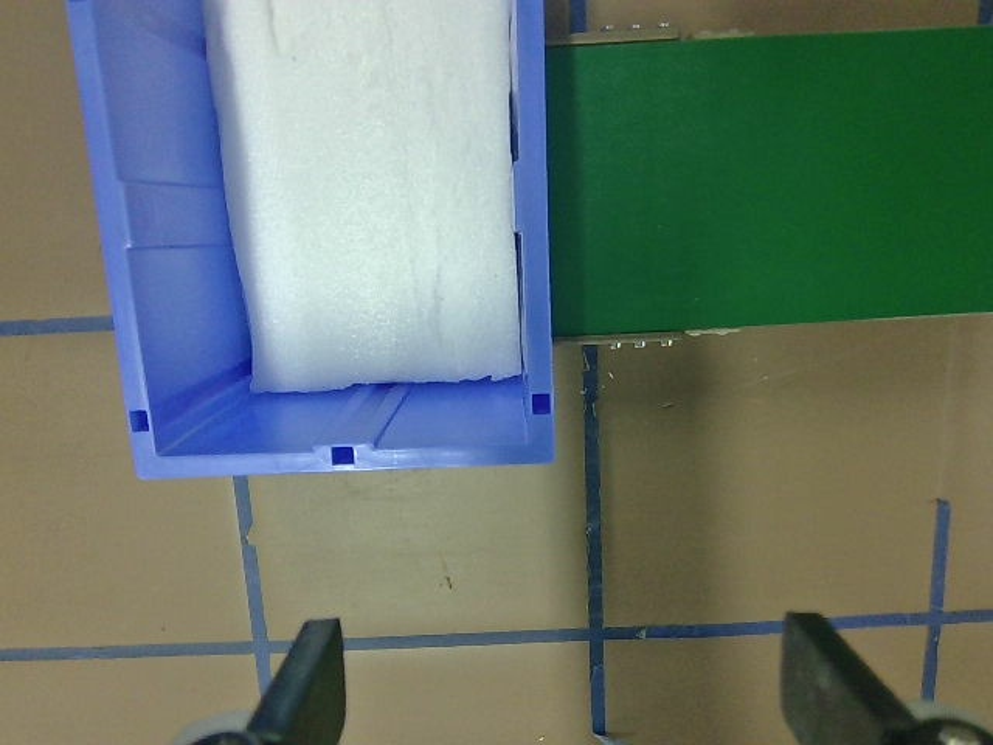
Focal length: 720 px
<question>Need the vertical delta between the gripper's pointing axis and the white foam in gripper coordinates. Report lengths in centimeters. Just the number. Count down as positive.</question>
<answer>-17.8</answer>
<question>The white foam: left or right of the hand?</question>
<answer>left</answer>
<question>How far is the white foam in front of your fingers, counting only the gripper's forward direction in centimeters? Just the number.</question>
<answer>27.1</answer>
